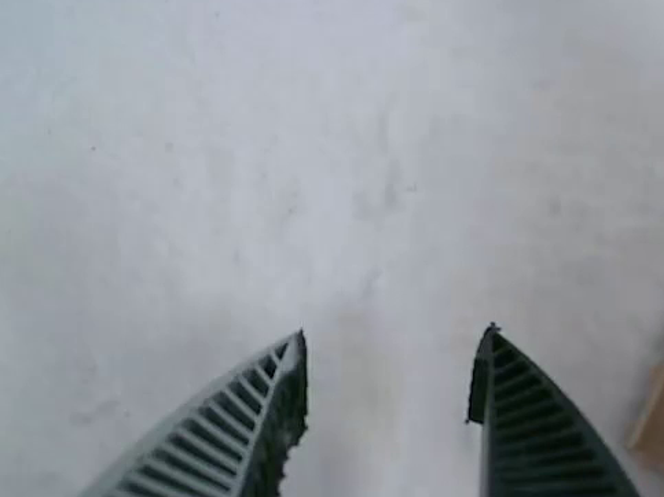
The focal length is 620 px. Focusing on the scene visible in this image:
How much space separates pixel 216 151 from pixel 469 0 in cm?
8.9

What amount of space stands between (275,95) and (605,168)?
0.09m

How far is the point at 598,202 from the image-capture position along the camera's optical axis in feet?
0.54

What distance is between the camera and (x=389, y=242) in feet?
0.55

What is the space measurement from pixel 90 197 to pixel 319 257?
6.9 cm

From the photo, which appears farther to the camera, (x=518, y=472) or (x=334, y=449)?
(x=334, y=449)

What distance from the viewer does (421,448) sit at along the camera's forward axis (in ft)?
0.49

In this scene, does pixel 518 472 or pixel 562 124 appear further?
pixel 562 124

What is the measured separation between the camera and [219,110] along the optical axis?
185 millimetres

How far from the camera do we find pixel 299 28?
19.2 cm

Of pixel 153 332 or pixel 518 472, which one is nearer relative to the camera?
pixel 518 472

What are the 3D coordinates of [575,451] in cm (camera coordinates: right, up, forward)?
(3.7, -3.1, 9.7)

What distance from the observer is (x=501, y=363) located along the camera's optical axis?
0.401 ft

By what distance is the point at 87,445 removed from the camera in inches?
6.20

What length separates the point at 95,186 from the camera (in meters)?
0.18

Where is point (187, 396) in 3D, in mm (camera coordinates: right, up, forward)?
(-37, -37, 159)

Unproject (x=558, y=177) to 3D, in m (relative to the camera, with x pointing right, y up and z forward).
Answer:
(0.061, 0.019, 0.168)

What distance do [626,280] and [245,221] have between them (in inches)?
3.92

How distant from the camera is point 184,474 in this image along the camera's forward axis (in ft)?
0.30

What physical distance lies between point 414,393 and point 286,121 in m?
0.08
